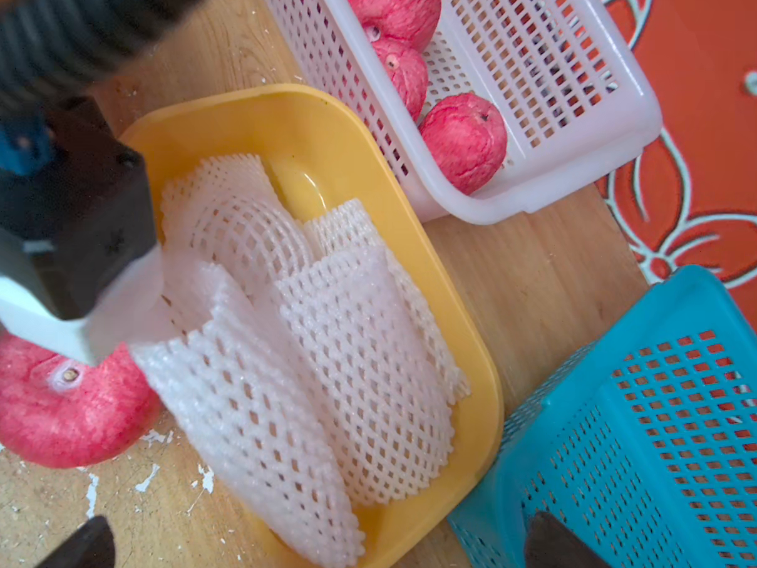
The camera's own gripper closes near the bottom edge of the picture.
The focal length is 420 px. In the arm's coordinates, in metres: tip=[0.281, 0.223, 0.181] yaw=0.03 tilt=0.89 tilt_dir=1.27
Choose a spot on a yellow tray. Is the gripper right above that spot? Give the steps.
Yellow tray: at (319, 107)
Spot straight below the gripper: (242, 505)
Offset right in the image ≈ 0.035 m
Offset up in the image ≈ 0.216 m
Image right, in the arm's axes = (cos(yaw), sin(yaw)) = (cos(0.03), sin(0.03)) = (1.000, 0.030)
Image up, in the arm's axes = (-sin(yaw), cos(yaw)) = (-0.030, 1.000)
Move = offset right × image right + offset up × image up = 0.035 × (1.000, 0.030) + 0.216 × (-0.030, 1.000) = (0.029, 0.217) m
Target = tip + move = (0.281, 0.223) + (0.029, 0.217) = (0.310, 0.440) m
Distance to move = √(0.029² + 0.217²) = 0.219 m
Lined up (within 0.02 m)? 0.219 ≥ 0.02, so no
